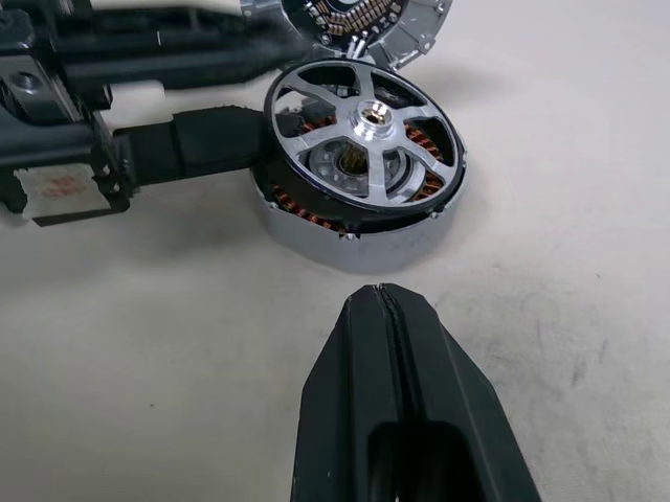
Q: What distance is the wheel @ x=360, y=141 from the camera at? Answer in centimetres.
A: Roughly 15.6 cm.
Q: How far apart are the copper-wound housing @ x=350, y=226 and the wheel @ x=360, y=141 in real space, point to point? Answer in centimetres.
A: Roughly 3.3 cm.
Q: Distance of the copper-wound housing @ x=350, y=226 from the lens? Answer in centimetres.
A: Roughly 15.3 cm.
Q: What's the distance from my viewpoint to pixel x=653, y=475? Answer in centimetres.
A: Roughly 13.1 cm.
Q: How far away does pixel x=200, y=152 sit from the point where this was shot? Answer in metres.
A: Roughly 0.145 m.
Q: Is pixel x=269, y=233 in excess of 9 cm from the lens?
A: Yes.
